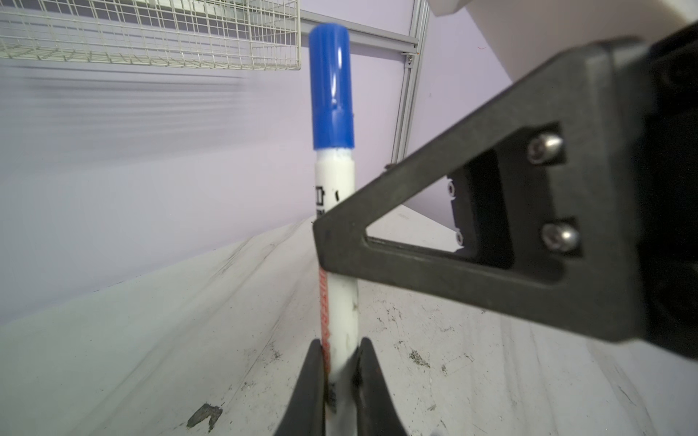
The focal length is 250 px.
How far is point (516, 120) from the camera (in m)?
0.061
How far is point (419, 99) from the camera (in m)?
0.671
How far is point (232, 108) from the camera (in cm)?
42.3
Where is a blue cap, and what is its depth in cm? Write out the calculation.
Position in the image: (328, 38)
Edge pixels: (310, 87), (350, 85)
Size in the image = sqrt((350 - 310)^2 + (87 - 85)^2) = 40 px
Physical size ≈ 1.3 cm
Depth = focal length * physical size / size in the image = 250 * 1.3 / 40 = 8.1 cm
